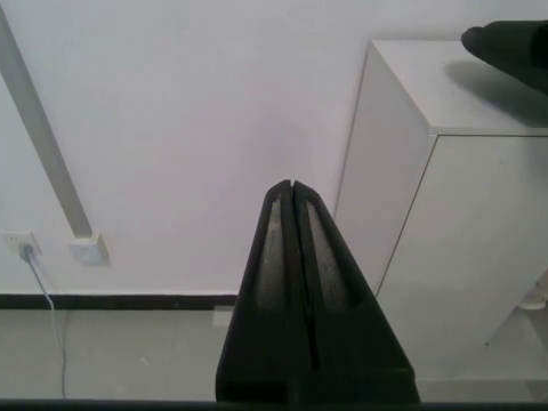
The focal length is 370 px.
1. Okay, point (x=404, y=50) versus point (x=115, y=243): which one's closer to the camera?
Point (x=404, y=50)
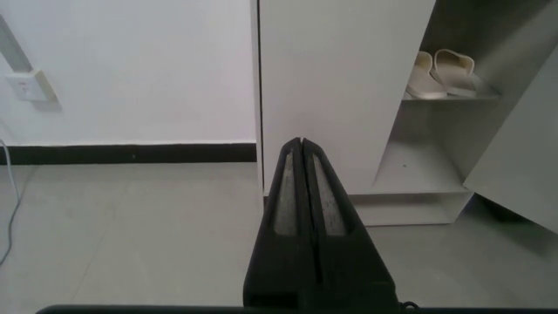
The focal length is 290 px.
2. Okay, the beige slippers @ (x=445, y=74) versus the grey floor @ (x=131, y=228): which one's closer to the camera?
The beige slippers
